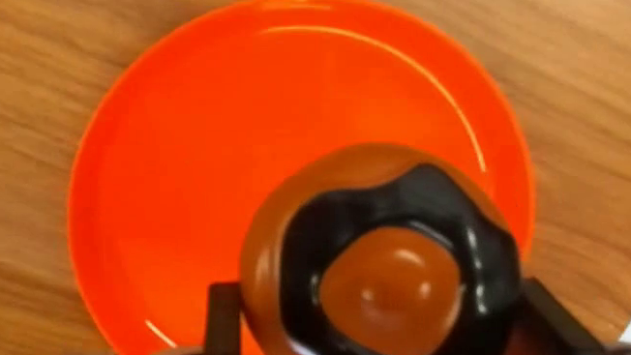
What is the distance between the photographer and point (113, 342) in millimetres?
291

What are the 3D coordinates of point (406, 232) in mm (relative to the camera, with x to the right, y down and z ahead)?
(20, 12, 159)

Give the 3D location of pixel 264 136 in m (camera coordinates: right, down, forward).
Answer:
(-0.021, -0.017, 0.295)

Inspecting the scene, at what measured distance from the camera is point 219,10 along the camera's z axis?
26.8cm

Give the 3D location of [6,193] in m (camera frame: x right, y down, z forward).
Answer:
(-0.131, 0.007, 0.293)

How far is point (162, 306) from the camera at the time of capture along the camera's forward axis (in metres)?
0.31

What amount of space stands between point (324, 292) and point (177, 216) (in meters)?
0.16

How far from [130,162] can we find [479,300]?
0.576 ft

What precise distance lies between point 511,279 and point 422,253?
0.069 ft

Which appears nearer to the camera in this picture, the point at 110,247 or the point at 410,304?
the point at 410,304

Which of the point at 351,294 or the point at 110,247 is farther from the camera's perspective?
the point at 110,247

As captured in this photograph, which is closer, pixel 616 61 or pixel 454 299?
pixel 454 299

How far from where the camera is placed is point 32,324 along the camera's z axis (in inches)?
12.17

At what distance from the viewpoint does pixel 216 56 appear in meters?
0.28

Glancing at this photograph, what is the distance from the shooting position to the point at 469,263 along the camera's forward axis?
158 millimetres

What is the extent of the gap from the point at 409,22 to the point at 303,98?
0.05 metres

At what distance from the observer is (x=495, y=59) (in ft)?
0.99

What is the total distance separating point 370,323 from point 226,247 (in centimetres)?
15.9

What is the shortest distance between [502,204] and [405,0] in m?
0.09

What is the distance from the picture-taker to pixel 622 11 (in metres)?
0.30

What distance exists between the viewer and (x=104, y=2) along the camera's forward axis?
0.917 feet
